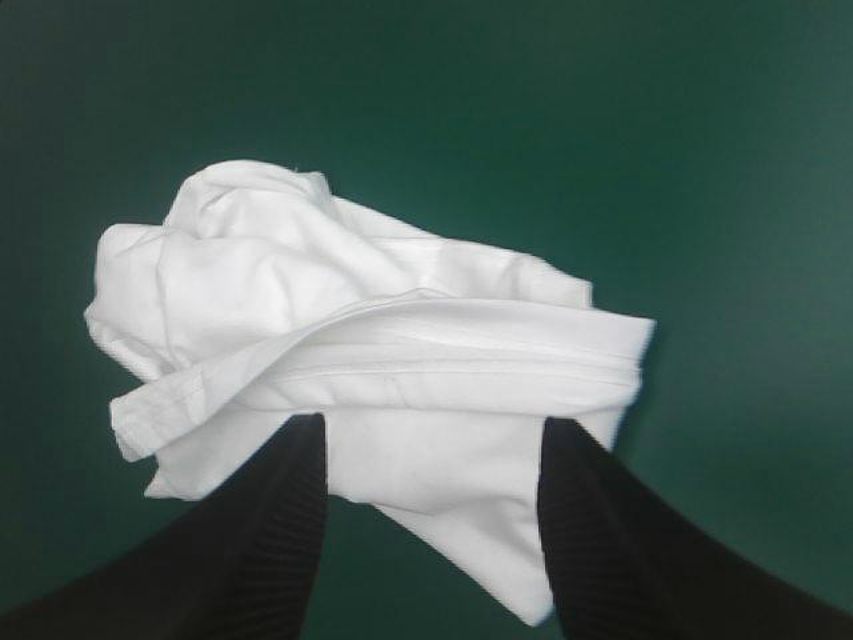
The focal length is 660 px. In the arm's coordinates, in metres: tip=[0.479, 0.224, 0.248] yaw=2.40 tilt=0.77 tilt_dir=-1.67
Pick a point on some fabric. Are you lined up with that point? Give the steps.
Fabric: at (276, 299)
Where the gripper would land, going straight down: (628, 456)
Error right in the picture ≈ -0.143 m
Error up in the picture ≈ 0.066 m
Picture right, in the arm's axes = (cos(yaw), sin(yaw)) = (cos(2.40), sin(2.40)) = (-0.737, 0.675)
Picture up, in the arm's axes = (-sin(yaw), cos(yaw)) = (-0.675, -0.737)
Move = error right × picture right + error up × picture up = -0.143 × (-0.737, 0.675) + 0.066 × (-0.675, -0.737) = (0.061, -0.145) m
Target = tip + move = (0.479, 0.224) + (0.061, -0.145) = (0.540, 0.079) m
Distance to move = √(0.061² + (-0.145)²) = 0.157 m
Lined up (within 0.02 m)? 0.157 ≥ 0.02, so no
